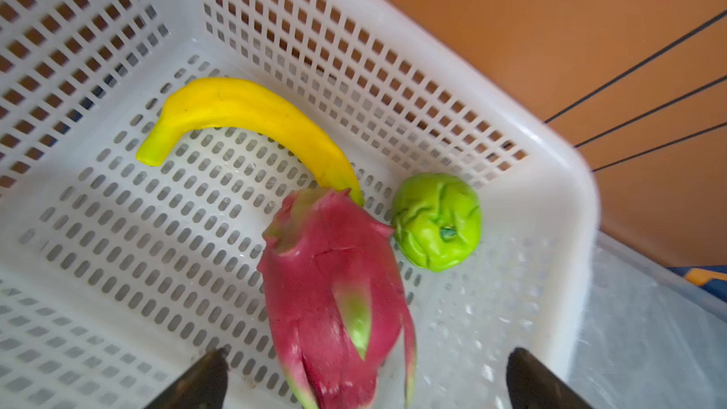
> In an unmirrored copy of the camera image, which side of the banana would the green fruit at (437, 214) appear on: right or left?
right
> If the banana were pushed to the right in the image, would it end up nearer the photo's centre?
yes
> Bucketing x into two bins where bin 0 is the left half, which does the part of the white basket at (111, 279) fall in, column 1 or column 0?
column 0
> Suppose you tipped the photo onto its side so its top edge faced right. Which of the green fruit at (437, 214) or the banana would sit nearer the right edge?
the banana
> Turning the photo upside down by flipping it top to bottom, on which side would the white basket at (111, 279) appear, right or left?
left
